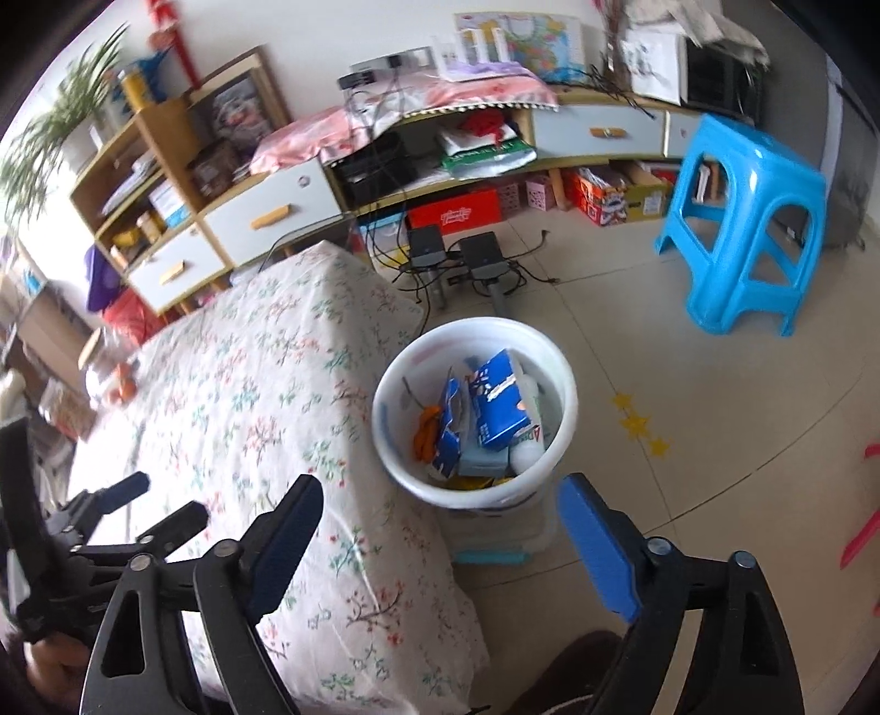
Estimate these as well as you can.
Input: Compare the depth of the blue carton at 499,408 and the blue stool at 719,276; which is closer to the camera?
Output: the blue carton
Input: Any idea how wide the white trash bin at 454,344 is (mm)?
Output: roughly 186 mm
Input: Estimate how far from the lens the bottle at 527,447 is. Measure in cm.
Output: roughly 32.9 cm
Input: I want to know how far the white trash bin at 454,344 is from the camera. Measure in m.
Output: roughly 0.365 m
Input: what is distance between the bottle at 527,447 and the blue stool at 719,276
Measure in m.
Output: roughly 0.632 m
